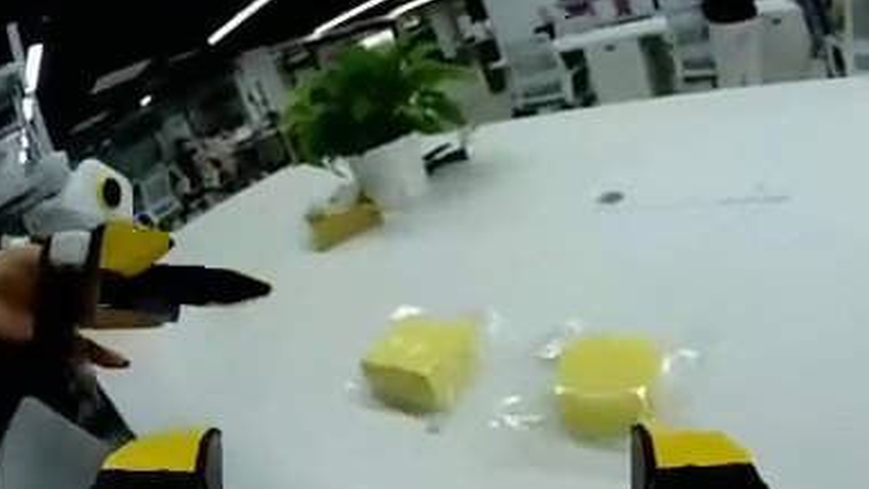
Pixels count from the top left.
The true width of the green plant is 19 cm.
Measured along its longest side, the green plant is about 36 cm.
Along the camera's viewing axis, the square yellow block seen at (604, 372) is 30 cm out.
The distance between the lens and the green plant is 85 cm.
